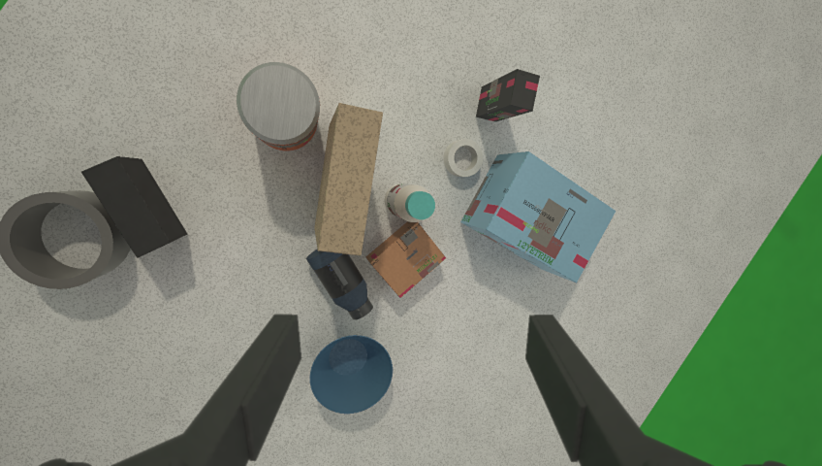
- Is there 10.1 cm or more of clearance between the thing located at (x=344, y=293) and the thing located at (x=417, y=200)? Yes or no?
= No
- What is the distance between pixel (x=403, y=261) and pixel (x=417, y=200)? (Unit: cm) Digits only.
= 10.1
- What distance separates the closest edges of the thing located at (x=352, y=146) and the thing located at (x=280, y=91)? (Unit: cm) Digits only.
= 1.4
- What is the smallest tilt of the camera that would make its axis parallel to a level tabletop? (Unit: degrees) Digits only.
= 74
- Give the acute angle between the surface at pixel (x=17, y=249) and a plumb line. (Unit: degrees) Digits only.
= 0
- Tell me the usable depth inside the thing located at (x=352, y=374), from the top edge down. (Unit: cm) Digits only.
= 5.0
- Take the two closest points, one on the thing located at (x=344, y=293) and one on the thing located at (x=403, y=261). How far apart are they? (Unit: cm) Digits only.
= 1.6
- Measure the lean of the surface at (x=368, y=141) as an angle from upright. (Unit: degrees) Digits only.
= 90
